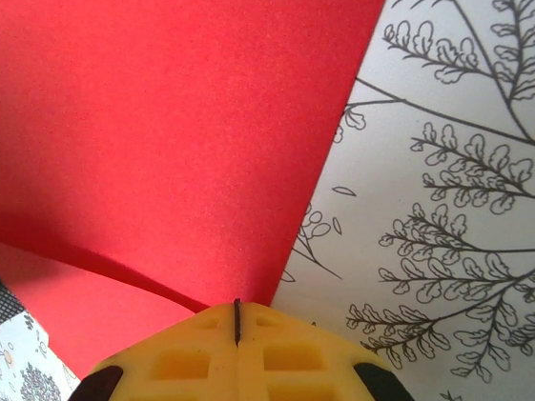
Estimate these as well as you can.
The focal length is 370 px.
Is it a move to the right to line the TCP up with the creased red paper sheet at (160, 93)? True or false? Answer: False
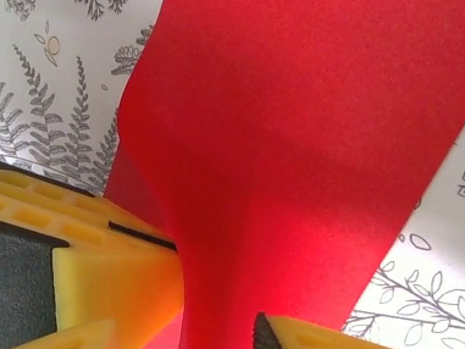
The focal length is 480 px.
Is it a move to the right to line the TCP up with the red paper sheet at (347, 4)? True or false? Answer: True
